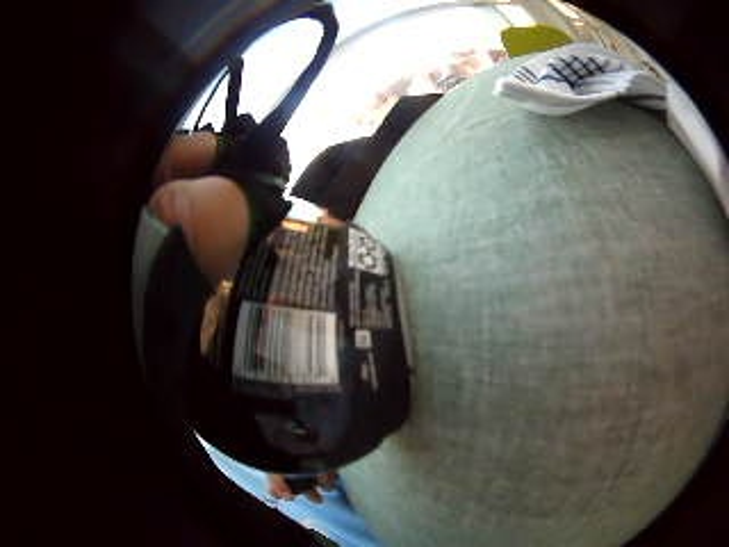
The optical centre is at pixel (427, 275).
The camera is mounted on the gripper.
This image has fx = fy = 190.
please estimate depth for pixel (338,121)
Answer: Estimated at 67.8 cm.
